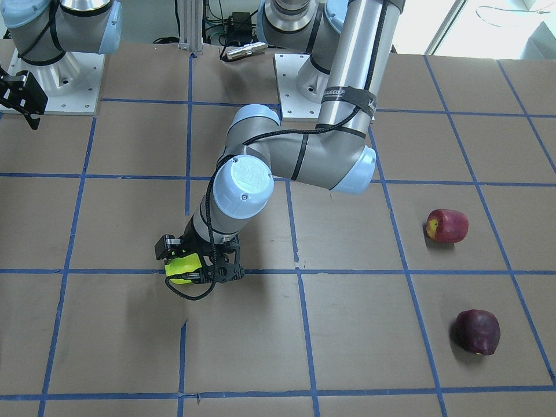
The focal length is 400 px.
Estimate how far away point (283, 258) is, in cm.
87.8
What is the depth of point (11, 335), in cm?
77.1
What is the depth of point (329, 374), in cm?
76.5
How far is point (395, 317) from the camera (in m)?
0.827
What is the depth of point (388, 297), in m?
0.840
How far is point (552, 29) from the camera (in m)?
2.431
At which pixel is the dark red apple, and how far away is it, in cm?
(479, 330), 75.0 cm
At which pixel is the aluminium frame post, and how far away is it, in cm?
(190, 11), 109.0 cm
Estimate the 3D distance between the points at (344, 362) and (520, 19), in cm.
295.6
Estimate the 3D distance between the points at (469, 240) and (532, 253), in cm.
13.9
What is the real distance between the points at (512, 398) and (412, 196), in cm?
45.5
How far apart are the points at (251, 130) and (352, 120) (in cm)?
14.3
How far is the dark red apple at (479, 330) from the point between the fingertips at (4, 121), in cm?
89.5
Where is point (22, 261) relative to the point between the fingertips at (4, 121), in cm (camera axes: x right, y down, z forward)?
-8.8, 24.1, 23.5
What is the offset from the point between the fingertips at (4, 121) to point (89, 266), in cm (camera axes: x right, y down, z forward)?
5.1, 25.2, 24.1
